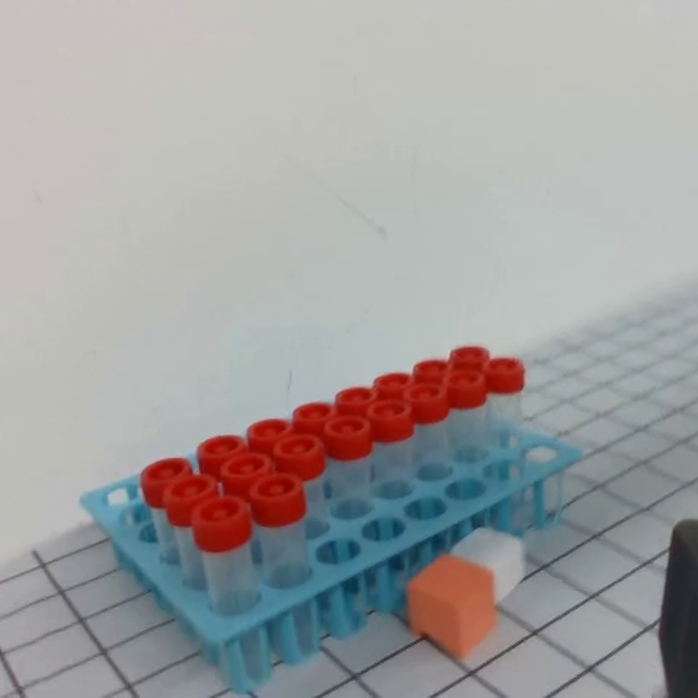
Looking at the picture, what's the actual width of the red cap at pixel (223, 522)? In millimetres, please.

approximately 27 millimetres

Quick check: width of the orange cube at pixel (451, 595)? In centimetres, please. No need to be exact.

approximately 6 centimetres

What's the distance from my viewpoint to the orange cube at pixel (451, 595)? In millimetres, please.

approximately 477 millimetres

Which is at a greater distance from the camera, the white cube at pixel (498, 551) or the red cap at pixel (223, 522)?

the white cube

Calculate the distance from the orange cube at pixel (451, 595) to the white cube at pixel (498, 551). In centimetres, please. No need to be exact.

approximately 6 centimetres

